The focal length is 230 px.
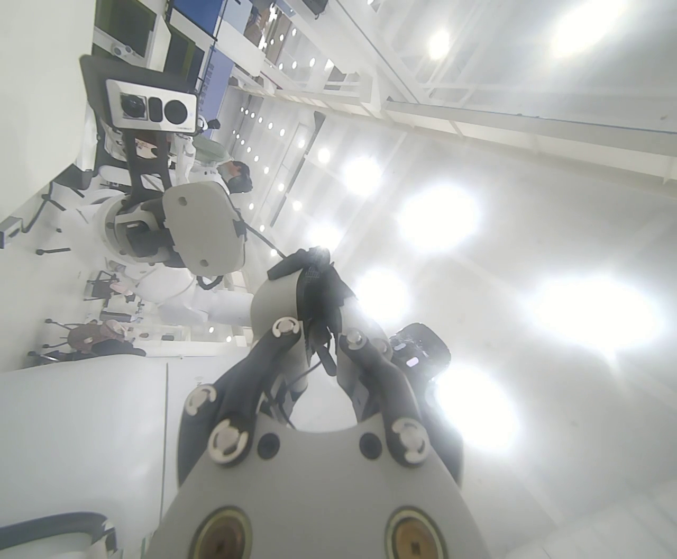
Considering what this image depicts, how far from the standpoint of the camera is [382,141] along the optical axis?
15.656 feet

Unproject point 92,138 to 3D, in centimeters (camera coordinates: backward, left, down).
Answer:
(-169.0, 167.3, -99.8)

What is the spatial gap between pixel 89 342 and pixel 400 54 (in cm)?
680.5

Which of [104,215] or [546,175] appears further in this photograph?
[546,175]

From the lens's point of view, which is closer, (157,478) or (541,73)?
(157,478)

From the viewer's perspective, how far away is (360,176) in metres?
5.017

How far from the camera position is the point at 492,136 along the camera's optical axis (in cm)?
328.6

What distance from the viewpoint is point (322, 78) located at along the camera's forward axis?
5.517 metres

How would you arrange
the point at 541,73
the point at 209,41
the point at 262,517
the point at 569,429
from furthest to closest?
the point at 209,41 > the point at 541,73 > the point at 569,429 > the point at 262,517

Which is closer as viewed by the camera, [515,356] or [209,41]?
[515,356]

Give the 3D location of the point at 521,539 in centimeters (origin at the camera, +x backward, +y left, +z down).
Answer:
(-291.5, -242.7, 323.7)

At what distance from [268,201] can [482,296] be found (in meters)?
5.600

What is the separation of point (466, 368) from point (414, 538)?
3.838 metres

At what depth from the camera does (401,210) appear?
433.7 cm

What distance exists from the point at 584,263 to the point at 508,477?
8.849ft

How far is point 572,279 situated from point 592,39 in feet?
8.238

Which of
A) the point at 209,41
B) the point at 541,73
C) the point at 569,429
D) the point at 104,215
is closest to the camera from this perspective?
the point at 104,215

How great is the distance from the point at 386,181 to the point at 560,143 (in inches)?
97.69

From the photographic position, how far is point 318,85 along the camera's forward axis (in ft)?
18.456

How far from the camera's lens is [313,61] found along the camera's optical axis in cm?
559.6

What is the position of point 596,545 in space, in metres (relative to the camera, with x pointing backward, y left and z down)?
(-2.669, -3.079, 3.035)

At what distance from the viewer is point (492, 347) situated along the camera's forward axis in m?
2.998

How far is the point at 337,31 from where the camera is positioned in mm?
4272
